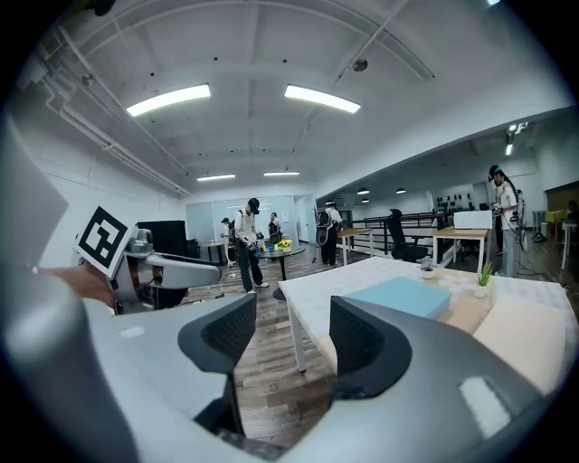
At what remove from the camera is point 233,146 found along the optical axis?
365.7cm

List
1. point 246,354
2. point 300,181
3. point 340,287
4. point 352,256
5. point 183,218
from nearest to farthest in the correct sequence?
point 340,287, point 246,354, point 352,256, point 183,218, point 300,181

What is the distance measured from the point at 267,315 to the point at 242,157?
15.245 ft

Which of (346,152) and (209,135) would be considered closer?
(209,135)

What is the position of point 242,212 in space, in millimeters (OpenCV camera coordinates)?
(-795, -284, 2136)

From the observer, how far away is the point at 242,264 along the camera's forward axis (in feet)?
6.883

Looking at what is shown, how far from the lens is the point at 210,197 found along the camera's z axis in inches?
183.30

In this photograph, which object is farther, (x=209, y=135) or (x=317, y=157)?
(x=317, y=157)

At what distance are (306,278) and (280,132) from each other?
403.8cm

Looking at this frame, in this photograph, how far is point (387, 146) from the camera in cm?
234.4

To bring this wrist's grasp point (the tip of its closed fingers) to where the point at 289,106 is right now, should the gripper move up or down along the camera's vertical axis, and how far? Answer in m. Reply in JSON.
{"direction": "up", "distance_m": 2.853}

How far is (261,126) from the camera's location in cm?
301.9

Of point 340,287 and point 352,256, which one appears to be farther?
point 352,256

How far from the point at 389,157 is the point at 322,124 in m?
1.930

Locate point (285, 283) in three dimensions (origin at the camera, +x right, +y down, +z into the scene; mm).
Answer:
(-38, 303, 752)

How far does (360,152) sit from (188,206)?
234.14 inches

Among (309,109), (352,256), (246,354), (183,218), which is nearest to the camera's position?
(246,354)

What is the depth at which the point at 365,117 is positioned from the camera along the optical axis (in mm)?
2581

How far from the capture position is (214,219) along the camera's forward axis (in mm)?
4692

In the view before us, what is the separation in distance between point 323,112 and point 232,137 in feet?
8.148

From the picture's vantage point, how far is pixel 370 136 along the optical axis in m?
2.662

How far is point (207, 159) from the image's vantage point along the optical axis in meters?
3.910

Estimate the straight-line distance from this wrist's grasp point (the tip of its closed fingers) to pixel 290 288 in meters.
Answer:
0.614

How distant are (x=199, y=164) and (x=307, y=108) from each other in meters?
3.882

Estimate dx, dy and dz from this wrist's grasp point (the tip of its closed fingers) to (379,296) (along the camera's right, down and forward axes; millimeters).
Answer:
(301, 168, 283)

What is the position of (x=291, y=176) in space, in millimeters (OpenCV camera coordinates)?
(-12, -2283, 5588)

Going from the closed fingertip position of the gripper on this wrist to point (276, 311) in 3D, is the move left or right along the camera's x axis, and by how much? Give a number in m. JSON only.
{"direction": "left", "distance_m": 0.192}
